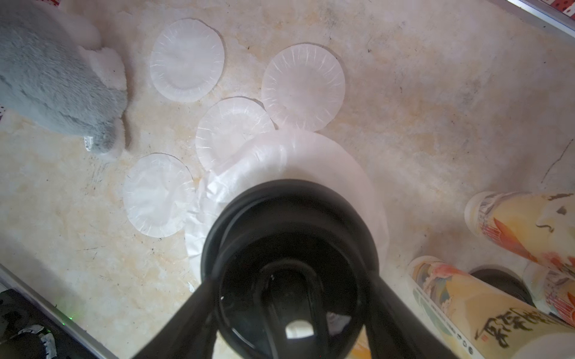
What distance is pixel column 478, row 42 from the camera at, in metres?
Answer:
0.273 metres
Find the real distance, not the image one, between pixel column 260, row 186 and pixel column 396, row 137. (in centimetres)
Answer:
25.2 centimetres
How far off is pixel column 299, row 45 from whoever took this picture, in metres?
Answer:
0.285 metres
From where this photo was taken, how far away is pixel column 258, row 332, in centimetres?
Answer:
9.1 centimetres
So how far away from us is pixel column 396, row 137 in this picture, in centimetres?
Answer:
28.2 centimetres
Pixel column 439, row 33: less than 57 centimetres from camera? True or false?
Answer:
true
